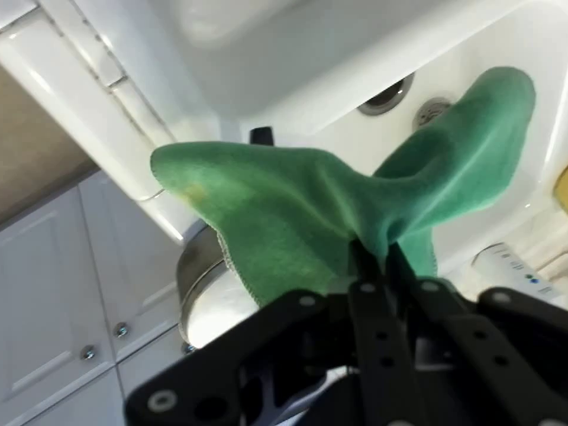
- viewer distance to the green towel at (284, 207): 175 mm
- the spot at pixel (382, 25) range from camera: 447 mm
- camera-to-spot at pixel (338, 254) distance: 169 mm
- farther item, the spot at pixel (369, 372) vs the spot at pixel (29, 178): the spot at pixel (29, 178)
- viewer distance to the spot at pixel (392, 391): 77 mm
